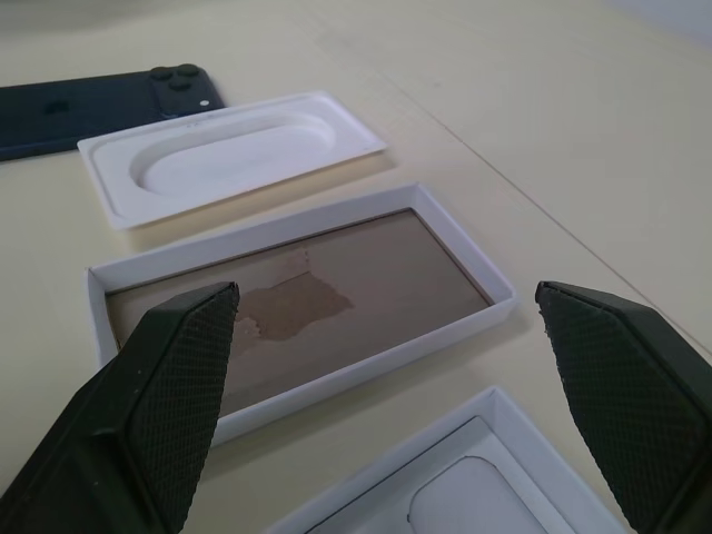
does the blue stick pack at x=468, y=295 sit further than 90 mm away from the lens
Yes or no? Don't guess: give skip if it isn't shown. skip
Depth estimate for the spot at pixel x=392, y=225, please. Measure in mm. Just the number. 251
Do you have the box in sight? Yes or no? Yes
